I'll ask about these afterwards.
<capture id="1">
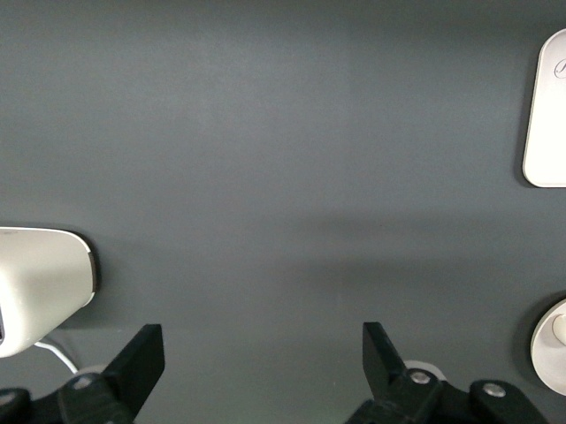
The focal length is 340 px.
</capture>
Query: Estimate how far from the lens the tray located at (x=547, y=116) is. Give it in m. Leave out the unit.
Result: 0.50
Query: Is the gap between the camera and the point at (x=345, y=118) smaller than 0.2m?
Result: no
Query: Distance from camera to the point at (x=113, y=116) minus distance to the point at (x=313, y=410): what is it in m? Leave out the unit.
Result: -0.11
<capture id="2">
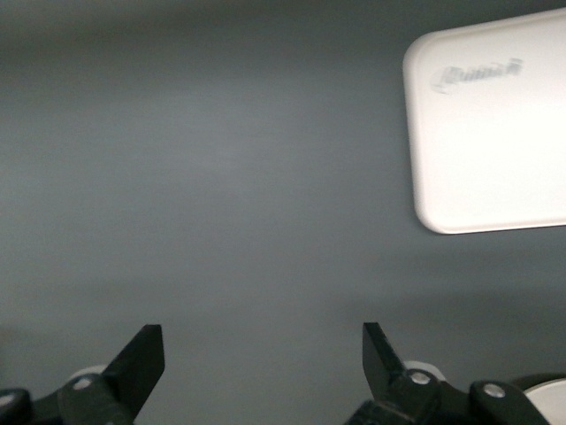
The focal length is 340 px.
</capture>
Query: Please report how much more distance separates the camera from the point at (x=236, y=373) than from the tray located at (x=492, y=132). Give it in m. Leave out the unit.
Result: 0.08
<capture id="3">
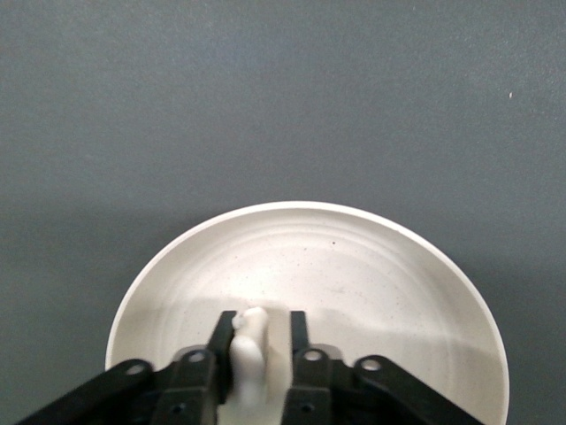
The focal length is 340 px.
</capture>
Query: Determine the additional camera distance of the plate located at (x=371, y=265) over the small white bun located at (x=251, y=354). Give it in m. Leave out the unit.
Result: 0.04
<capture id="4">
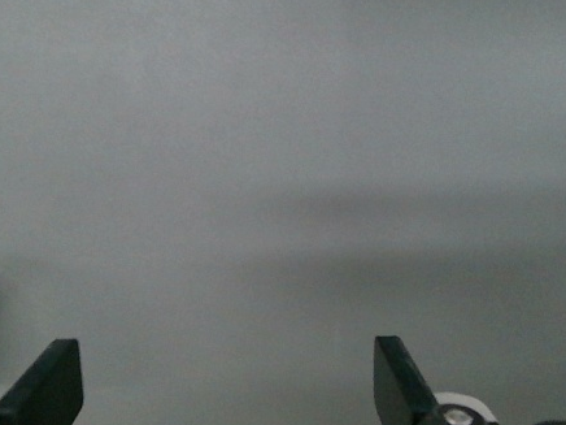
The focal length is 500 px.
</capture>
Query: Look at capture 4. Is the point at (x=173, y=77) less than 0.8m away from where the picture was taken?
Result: yes
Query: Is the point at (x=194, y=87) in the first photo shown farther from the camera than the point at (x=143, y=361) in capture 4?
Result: no
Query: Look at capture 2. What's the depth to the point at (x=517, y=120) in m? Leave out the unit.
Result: 0.37
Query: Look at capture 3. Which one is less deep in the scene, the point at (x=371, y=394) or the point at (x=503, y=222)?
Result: point at (x=371, y=394)
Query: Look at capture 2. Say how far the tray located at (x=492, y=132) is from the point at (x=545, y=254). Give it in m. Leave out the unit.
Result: 0.15
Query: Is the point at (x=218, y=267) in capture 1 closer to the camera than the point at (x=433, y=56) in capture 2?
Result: no
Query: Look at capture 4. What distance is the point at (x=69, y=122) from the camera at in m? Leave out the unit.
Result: 0.51
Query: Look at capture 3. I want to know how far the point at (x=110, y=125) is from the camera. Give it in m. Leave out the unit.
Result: 0.18
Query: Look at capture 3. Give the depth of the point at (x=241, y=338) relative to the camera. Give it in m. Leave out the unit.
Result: 0.13
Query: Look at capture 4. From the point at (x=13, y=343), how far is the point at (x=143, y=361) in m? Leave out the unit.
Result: 0.15
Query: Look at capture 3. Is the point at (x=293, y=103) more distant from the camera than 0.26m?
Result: no
